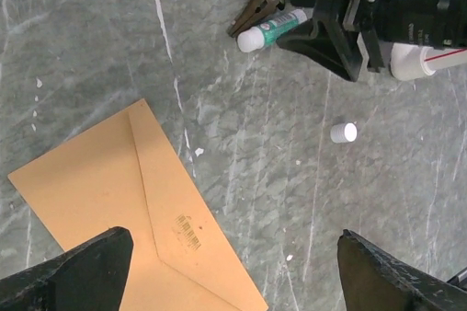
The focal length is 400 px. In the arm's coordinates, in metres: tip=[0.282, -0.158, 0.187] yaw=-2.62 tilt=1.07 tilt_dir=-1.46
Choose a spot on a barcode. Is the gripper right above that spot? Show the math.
Barcode: pixel (183, 223)
Going straight down, the gripper lands at: (103, 220)
Offset right in the image ≈ 0.064 m
Offset up in the image ≈ -0.002 m
Image right, in the arm's axes = (cos(yaw), sin(yaw)) = (cos(-2.62), sin(-2.62)) = (-0.867, -0.498)
Image up, in the arm's axes = (-sin(yaw), cos(yaw)) = (0.498, -0.867)
Move = offset right * image right + offset up * image up = 0.064 * (-0.867, -0.498) + (-0.002) * (0.498, -0.867) = (-0.056, -0.030) m
New position = tip + move = (0.282, -0.158) + (-0.056, -0.030) = (0.226, -0.188) m
Length of the move = sqrt((-0.056)^2 + (-0.030)^2) = 0.064 m
Lined up (within 0.02 m)? 0.064 >= 0.02, so no
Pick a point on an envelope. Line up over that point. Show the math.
Envelope: pixel (110, 181)
Going straight down, the gripper lands at: (103, 220)
Offset right in the image ≈ 0.004 m
Offset up in the image ≈ 0.029 m
Image right, in the arm's axes = (cos(yaw), sin(yaw)) = (cos(-2.62), sin(-2.62)) = (-0.867, -0.498)
Image up, in the arm's axes = (-sin(yaw), cos(yaw)) = (0.498, -0.867)
Move = offset right * image right + offset up * image up = 0.004 * (-0.867, -0.498) + 0.029 * (0.498, -0.867) = (0.011, -0.027) m
New position = tip + move = (0.282, -0.158) + (0.011, -0.027) = (0.293, -0.185) m
Length of the move = sqrt(0.011^2 + (-0.027)^2) = 0.029 m
Lined up before the move (within 0.02 m)? 0.029 >= 0.02, so no
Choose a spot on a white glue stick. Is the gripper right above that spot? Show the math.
White glue stick: pixel (259, 37)
Going straight down, the gripper lands at: (103, 220)
Offset right in the image ≈ 0.122 m
Offset up in the image ≈ 0.160 m
Image right, in the arm's axes = (cos(yaw), sin(yaw)) = (cos(-2.62), sin(-2.62)) = (-0.867, -0.498)
Image up, in the arm's axes = (-sin(yaw), cos(yaw)) = (0.498, -0.867)
Move = offset right * image right + offset up * image up = 0.122 * (-0.867, -0.498) + 0.160 * (0.498, -0.867) = (-0.026, -0.199) m
New position = tip + move = (0.282, -0.158) + (-0.026, -0.199) = (0.256, -0.357) m
Length of the move = sqrt((-0.026)^2 + (-0.199)^2) = 0.201 m
Lined up (within 0.02 m)? 0.201 >= 0.02, so no
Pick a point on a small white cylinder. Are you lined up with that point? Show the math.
Small white cylinder: pixel (343, 131)
Going straight down, the gripper lands at: (103, 220)
Offset right in the image ≈ 0.235 m
Offset up in the image ≈ 0.092 m
Image right, in the arm's axes = (cos(yaw), sin(yaw)) = (cos(-2.62), sin(-2.62)) = (-0.867, -0.498)
Image up, in the arm's axes = (-sin(yaw), cos(yaw)) = (0.498, -0.867)
Move = offset right * image right + offset up * image up = 0.235 * (-0.867, -0.498) + 0.092 * (0.498, -0.867) = (-0.158, -0.197) m
New position = tip + move = (0.282, -0.158) + (-0.158, -0.197) = (0.124, -0.355) m
Length of the move = sqrt((-0.158)^2 + (-0.197)^2) = 0.253 m
Lined up (within 0.02 m)? 0.253 >= 0.02, so no
